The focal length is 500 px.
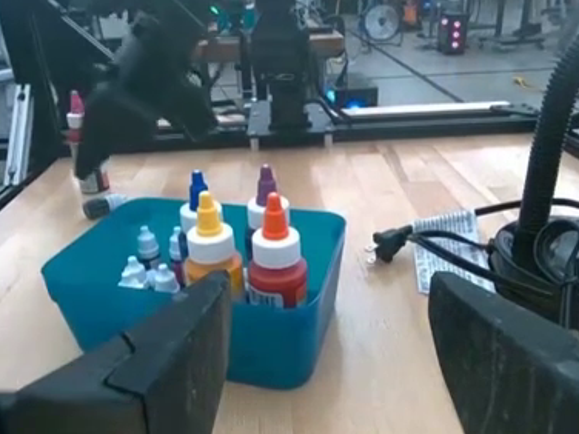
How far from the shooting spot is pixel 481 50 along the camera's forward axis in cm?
416.3

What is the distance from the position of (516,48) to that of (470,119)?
12.982ft

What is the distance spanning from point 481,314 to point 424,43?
14.844 feet

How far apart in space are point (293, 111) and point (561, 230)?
1.427ft

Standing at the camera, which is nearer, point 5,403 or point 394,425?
point 5,403

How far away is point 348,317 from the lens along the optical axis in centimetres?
36.7

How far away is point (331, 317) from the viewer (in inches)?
14.44

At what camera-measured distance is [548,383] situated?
2.59 inches

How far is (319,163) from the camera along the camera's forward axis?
2.187ft

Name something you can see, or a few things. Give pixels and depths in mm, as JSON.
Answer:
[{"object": "tray", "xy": [279, 347], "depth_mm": 281}]

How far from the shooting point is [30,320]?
14.91 inches

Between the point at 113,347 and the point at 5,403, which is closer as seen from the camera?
the point at 5,403

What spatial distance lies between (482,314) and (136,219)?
0.357m

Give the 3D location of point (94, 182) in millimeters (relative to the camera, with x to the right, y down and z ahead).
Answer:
(-233, -41, 598)

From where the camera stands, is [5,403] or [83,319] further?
[83,319]

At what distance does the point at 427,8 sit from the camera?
13.089 feet

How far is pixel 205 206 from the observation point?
0.284m

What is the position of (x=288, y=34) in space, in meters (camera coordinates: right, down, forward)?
(-0.001, -0.238, 0.658)
